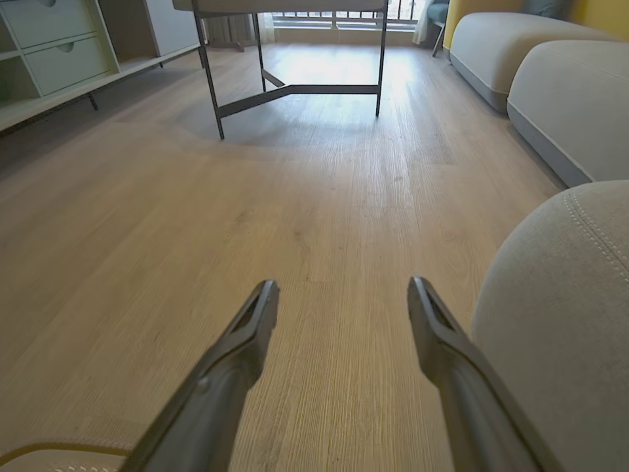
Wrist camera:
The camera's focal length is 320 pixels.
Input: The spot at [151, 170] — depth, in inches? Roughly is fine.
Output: 45 inches
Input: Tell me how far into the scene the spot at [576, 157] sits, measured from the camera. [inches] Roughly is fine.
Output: 32 inches
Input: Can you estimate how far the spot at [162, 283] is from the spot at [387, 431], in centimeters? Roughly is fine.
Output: 53 centimeters
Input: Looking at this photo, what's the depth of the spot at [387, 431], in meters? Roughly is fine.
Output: 0.45 meters
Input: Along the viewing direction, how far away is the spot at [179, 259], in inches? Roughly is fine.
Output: 30 inches
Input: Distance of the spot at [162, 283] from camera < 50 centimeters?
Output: No
